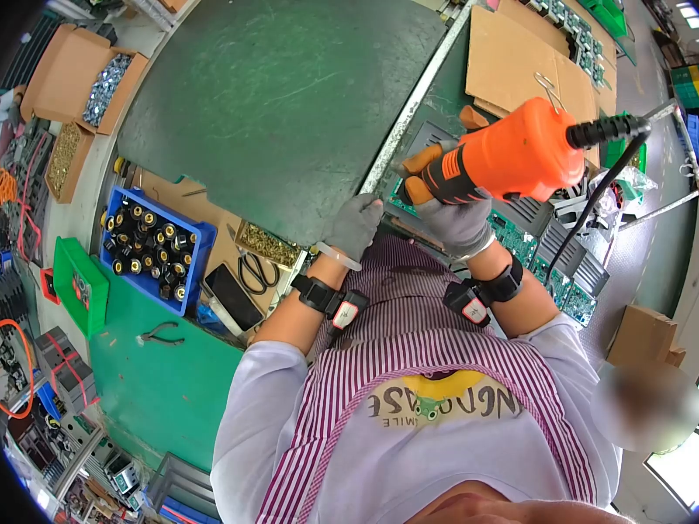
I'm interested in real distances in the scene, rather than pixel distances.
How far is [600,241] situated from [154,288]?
1.162 metres

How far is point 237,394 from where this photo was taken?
250 mm

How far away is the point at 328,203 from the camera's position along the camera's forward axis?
45.8 centimetres

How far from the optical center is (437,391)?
0.220 m

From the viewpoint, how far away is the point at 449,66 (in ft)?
1.333

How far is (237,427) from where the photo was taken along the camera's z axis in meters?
0.206

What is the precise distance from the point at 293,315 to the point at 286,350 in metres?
0.048

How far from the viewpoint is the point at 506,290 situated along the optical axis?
26.2 cm

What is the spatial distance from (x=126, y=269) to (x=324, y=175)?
1.737 ft

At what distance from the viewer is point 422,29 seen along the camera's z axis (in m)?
0.382

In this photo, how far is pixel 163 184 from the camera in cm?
50.6

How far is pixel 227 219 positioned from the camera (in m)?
0.538

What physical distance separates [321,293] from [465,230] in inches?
7.75

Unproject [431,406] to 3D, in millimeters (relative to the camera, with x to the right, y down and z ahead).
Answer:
(73, 132, 212)

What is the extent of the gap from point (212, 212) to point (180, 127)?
20.5 cm

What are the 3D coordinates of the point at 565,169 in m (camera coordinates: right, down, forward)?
(0.089, -0.038, 0.079)

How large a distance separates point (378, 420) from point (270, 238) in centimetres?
41.7

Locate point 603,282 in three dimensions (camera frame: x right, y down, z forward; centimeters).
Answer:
(65.3, 5.6, 45.9)
